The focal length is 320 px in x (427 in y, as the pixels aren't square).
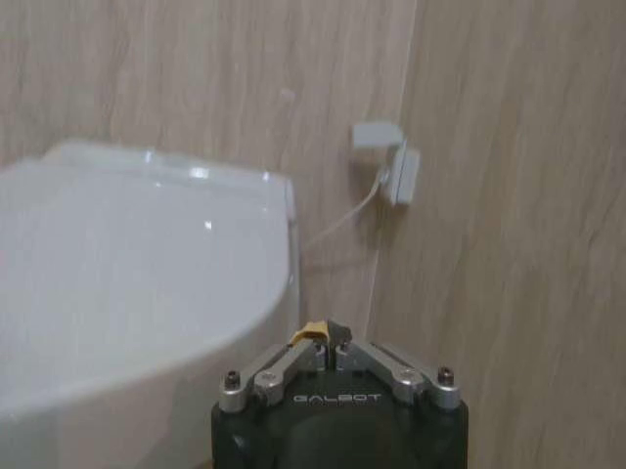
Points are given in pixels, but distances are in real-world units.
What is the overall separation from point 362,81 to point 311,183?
21.3 cm

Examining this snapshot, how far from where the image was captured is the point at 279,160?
738 mm

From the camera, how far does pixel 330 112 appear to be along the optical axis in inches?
28.84

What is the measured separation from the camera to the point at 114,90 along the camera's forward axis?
663mm

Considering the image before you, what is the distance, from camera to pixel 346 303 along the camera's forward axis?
85.1 cm

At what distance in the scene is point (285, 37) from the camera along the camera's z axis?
69.2cm

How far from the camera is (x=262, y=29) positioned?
0.685 m

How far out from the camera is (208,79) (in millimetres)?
684

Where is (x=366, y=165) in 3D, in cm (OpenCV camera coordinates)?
(12.3, -13.1, 76.5)

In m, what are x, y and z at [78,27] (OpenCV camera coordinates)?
(-0.483, -0.319, 0.634)

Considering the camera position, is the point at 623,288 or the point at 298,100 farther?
the point at 298,100

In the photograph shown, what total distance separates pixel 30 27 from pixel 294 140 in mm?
547

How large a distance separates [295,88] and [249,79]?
0.103 meters

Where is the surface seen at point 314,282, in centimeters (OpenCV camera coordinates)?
(-0.4, 9.0, 82.4)

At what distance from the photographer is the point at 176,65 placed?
67.2 cm

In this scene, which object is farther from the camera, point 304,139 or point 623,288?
point 304,139

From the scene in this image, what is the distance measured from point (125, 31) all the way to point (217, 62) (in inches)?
7.40

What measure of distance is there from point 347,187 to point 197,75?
38.9 cm

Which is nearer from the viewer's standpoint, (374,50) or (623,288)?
(623,288)

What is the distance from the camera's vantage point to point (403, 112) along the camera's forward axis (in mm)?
752

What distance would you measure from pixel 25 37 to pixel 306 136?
57.8cm
